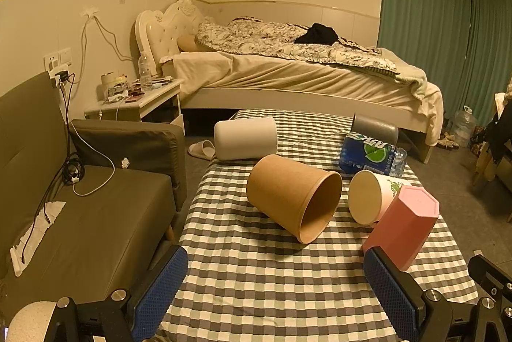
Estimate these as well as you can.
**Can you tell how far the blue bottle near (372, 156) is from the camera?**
approx. 33.3 cm

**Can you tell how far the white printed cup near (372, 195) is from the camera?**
approx. 26.3 cm

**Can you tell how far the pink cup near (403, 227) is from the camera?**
approx. 18.8 cm

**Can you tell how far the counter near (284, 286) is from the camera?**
approx. 21.4 cm

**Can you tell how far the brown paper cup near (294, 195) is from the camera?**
approx. 22.1 cm

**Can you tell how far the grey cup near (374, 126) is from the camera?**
approx. 42.3 cm

